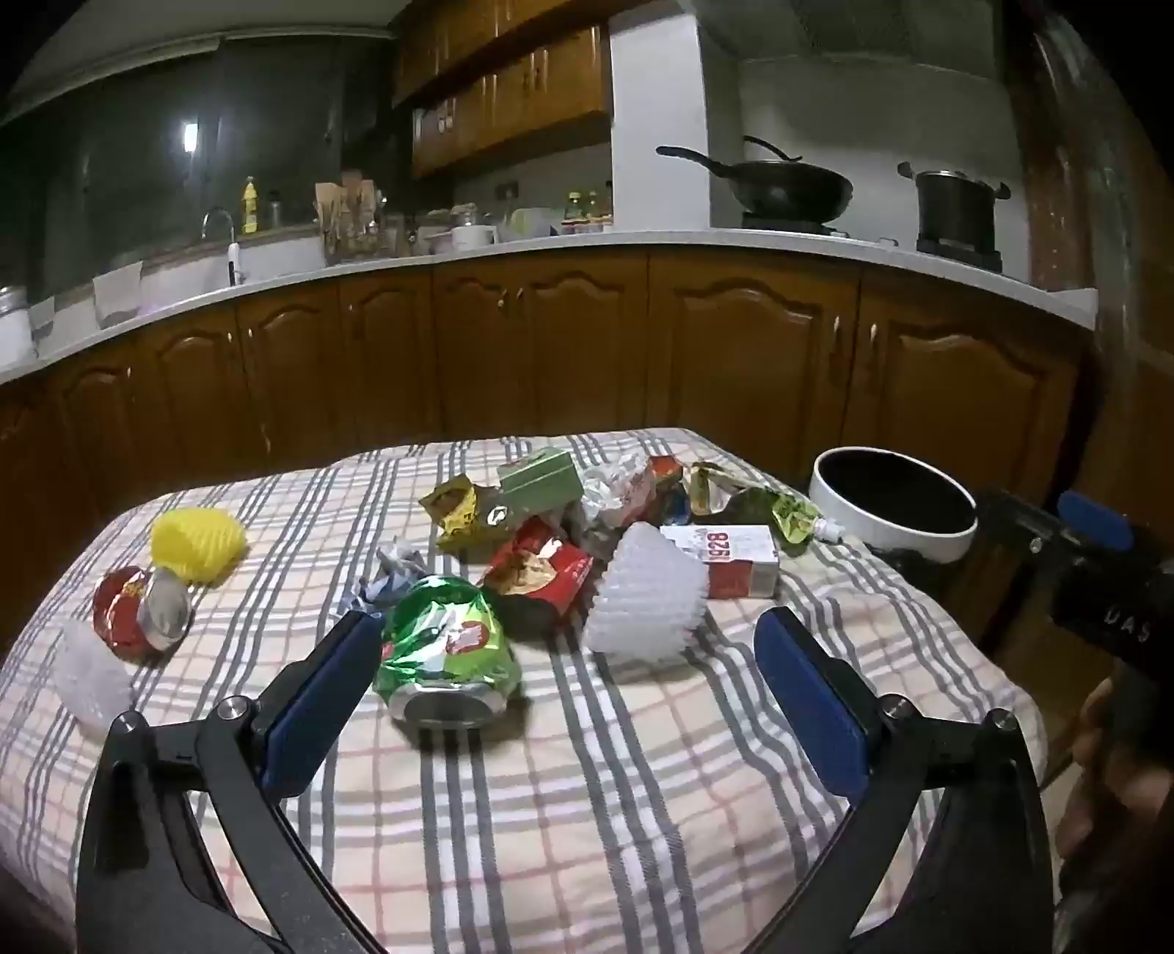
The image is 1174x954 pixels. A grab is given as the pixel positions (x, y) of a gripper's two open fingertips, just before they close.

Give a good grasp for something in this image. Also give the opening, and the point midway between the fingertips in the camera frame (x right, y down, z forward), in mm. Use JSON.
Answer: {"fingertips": [[594, 585], [722, 623]], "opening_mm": 76, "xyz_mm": [50, 66, 241]}

